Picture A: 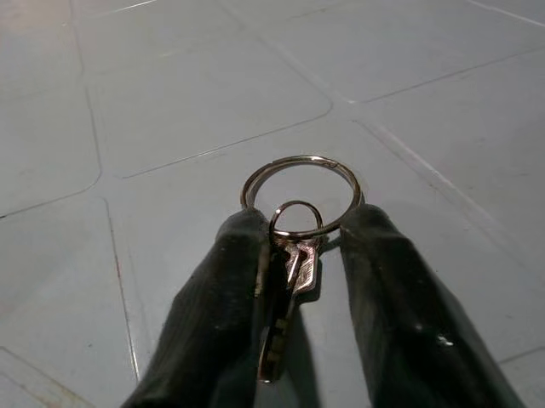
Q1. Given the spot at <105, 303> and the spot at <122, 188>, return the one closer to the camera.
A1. spot at <105, 303>

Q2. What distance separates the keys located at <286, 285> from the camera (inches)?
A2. 3.9

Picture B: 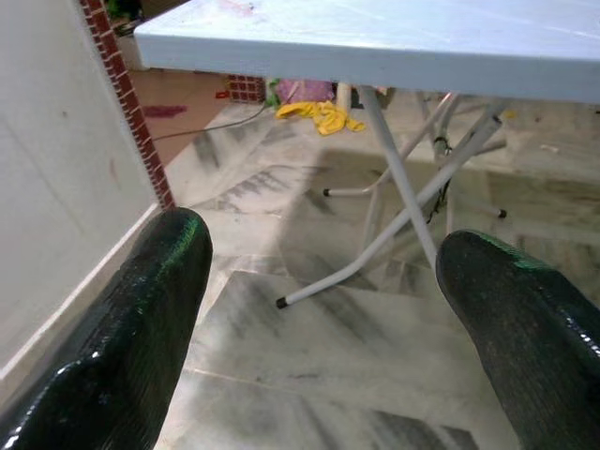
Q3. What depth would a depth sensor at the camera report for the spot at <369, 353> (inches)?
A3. 35.2

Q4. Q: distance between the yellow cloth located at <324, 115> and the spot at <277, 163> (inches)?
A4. 13.6

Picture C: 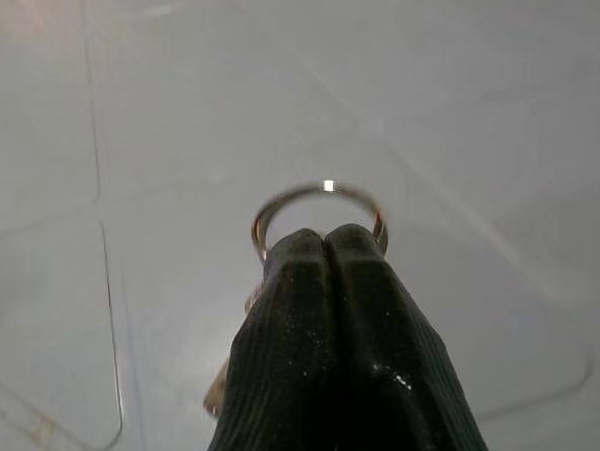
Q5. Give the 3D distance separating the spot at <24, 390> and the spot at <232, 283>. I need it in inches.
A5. 2.5

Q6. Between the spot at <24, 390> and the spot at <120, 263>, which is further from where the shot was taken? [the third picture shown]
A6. spot at <120, 263>

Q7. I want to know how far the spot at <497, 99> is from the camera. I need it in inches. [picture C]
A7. 6.9

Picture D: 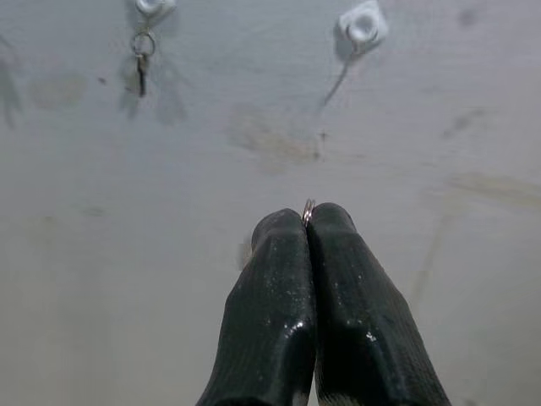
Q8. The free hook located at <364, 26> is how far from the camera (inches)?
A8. 14.3

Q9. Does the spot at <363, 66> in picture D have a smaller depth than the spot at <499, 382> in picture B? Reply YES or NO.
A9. NO

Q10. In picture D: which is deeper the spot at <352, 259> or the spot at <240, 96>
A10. spot at <240, 96>

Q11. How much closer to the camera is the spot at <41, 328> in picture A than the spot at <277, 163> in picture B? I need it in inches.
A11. 53.3

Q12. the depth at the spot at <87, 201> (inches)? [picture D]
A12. 19.1

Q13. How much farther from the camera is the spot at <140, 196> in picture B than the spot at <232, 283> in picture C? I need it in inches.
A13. 40.0

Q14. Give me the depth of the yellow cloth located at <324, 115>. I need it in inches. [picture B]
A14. 64.0

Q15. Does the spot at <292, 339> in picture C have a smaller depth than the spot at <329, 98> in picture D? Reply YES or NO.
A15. YES

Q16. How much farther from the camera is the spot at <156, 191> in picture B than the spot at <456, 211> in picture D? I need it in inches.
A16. 29.7

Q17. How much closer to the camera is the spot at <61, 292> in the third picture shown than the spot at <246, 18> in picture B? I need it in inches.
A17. 12.5

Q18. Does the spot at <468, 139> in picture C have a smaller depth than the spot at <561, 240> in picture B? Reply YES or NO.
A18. YES

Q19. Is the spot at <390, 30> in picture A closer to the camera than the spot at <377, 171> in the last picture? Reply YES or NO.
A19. YES

